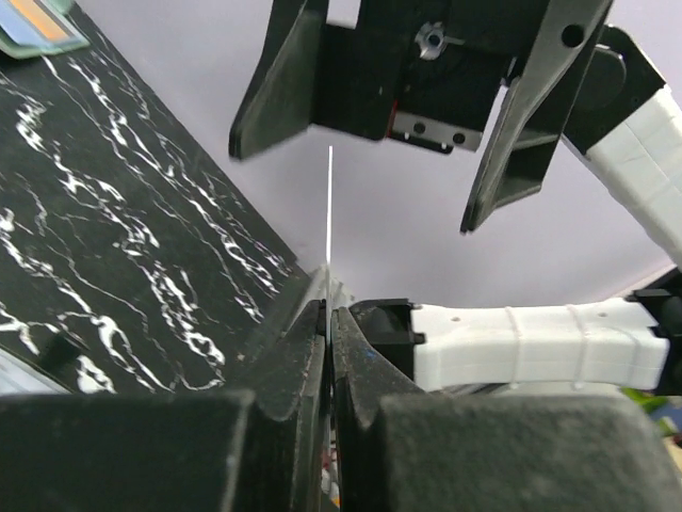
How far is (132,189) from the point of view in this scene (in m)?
0.452

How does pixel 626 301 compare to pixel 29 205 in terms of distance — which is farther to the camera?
pixel 626 301

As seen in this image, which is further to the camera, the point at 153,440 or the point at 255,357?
the point at 255,357

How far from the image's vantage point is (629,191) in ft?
1.002

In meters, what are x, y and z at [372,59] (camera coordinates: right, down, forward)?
(0.014, -0.090, 0.211)

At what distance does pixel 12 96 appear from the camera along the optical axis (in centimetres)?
39.1

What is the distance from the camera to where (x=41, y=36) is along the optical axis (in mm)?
455

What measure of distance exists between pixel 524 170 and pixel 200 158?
493 millimetres

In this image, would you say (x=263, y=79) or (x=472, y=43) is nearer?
(x=263, y=79)

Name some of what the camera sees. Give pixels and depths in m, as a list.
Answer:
- grey-green holder [20,27]: 0.430 m

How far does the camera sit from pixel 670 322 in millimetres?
356

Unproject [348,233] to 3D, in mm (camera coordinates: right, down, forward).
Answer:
(12, -34, 681)

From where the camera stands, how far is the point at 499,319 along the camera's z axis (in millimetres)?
386

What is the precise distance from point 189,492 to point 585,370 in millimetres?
410

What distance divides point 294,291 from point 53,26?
400 mm

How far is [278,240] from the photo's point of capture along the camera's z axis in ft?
2.115

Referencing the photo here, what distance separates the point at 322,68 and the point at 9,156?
0.286 metres

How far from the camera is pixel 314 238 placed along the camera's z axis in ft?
2.260
